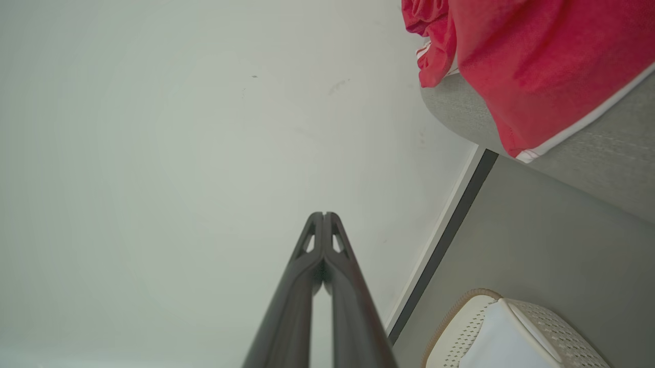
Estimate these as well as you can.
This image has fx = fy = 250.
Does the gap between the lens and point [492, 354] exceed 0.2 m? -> yes
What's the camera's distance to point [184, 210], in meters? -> The depth is 0.611 m.
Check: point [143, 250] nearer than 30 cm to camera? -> no
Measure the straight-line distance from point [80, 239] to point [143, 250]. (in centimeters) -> I get 15.5 cm.
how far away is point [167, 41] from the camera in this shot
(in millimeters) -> The depth is 453 mm.
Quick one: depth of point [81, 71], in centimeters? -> 45.9 cm.
